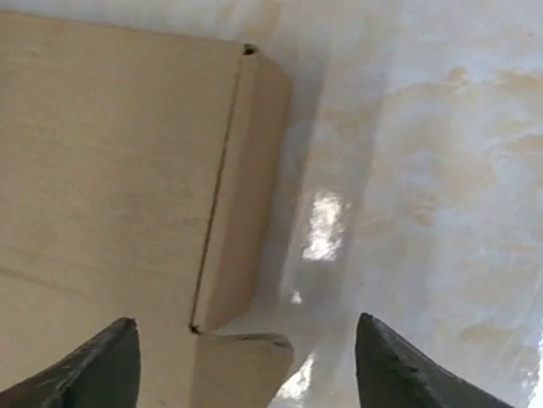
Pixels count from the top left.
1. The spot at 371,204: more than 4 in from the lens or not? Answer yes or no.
Yes.
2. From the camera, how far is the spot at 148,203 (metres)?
0.196 m.
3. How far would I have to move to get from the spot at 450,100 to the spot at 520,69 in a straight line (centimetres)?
2.6 cm.
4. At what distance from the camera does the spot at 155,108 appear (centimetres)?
19.6 cm.
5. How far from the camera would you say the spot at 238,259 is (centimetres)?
21.0 cm.
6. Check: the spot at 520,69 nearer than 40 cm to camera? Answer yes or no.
Yes.
